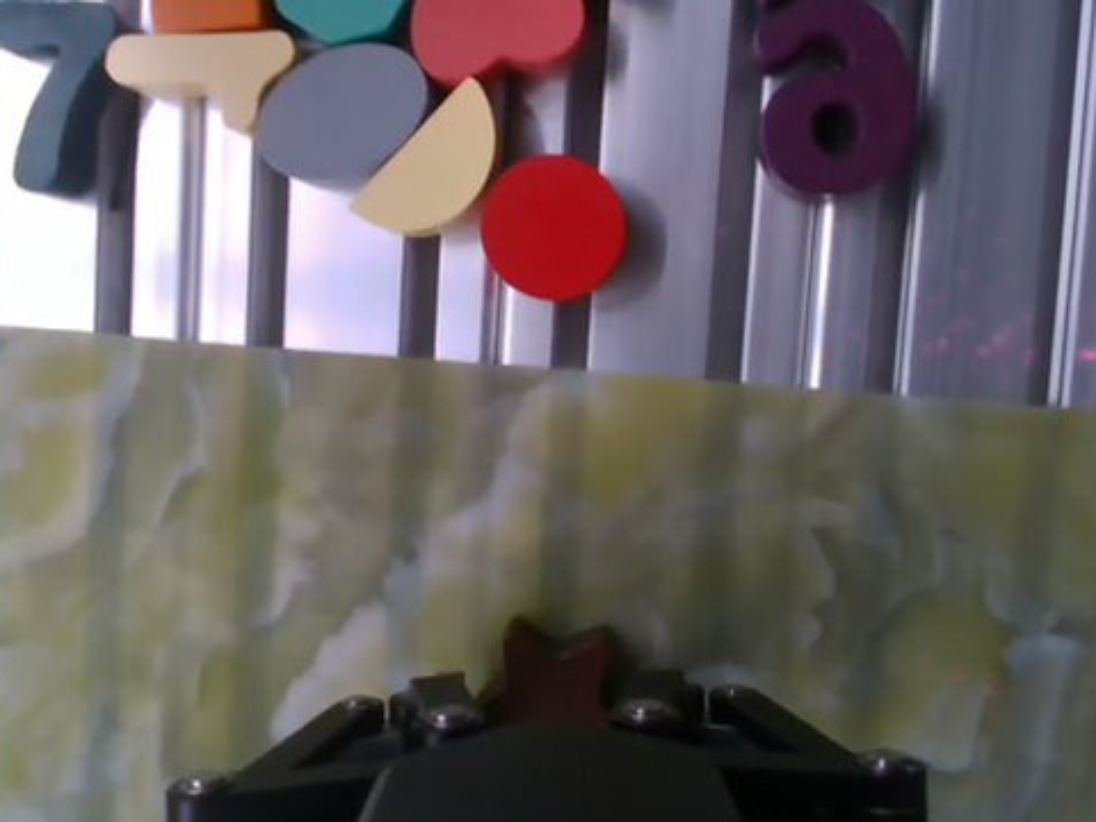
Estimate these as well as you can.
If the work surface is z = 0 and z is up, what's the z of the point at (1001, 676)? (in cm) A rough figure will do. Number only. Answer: 0
